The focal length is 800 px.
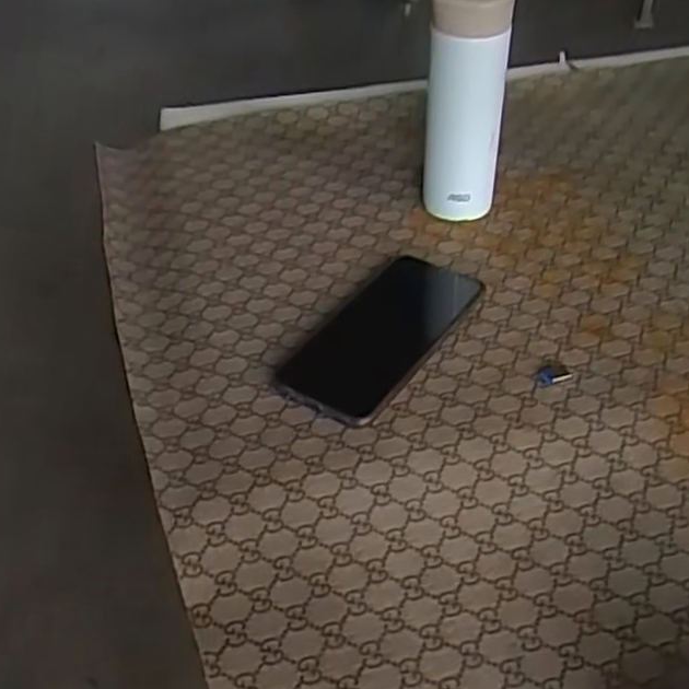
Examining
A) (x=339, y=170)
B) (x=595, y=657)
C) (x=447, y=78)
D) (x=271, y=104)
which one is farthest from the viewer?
(x=271, y=104)

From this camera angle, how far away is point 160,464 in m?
0.454

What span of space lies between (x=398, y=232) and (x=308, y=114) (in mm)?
179

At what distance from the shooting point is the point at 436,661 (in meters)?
0.388

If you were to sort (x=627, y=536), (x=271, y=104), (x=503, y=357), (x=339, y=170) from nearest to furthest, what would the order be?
1. (x=627, y=536)
2. (x=503, y=357)
3. (x=339, y=170)
4. (x=271, y=104)

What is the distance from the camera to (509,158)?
67.8 centimetres

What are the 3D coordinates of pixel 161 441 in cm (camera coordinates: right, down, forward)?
(-10.6, 5.6, 46.8)

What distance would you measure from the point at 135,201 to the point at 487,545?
397 mm

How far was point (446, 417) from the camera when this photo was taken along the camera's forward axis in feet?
1.570

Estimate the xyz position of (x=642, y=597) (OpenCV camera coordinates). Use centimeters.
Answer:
(15.1, 12.8, 40.7)

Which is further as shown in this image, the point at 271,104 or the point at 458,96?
the point at 271,104

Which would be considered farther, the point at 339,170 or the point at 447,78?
the point at 339,170

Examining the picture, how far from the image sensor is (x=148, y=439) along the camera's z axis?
1.532ft

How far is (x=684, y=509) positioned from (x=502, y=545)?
105 millimetres

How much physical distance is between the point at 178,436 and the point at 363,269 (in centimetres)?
18.9

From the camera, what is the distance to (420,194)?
63.6cm

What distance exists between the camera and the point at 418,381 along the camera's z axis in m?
0.498

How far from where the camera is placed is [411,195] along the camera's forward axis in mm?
643

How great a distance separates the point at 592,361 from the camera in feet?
1.668

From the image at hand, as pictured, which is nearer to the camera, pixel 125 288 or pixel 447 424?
pixel 447 424

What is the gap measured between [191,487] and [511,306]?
248mm

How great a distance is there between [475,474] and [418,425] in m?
0.044

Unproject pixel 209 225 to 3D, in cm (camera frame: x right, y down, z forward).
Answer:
(-10.2, -8.9, 60.7)
